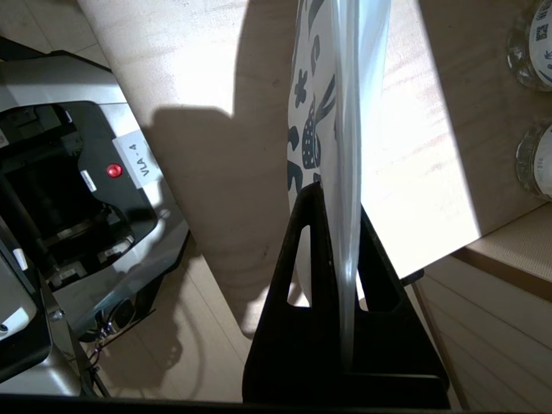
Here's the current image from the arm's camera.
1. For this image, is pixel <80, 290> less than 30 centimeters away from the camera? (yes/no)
No.
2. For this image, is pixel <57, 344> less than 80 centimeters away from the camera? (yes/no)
Yes.
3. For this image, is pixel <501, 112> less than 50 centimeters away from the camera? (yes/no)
Yes.
